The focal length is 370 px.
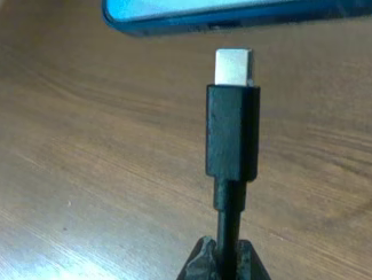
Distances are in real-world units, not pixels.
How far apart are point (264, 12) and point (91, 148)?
0.441 meters

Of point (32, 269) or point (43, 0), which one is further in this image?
point (43, 0)

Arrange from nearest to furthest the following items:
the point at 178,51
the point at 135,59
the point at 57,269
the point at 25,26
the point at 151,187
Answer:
the point at 151,187 < the point at 57,269 < the point at 178,51 < the point at 135,59 < the point at 25,26

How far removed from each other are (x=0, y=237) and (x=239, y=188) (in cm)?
51.0

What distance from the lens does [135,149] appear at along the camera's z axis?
447 mm

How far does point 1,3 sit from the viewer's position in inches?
32.12

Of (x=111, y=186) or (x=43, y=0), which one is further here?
(x=43, y=0)

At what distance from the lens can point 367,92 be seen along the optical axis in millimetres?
319

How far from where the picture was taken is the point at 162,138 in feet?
1.418

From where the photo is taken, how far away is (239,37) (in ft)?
1.402

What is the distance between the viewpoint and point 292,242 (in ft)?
1.008

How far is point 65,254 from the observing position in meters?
0.442

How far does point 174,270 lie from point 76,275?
0.126 meters

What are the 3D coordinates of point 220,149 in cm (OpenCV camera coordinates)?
(0.8, 0.2, 8.6)

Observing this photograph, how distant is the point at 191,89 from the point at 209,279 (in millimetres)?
374

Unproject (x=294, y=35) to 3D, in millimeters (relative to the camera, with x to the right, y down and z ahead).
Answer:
(118, -113, 386)

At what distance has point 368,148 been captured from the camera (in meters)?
0.300
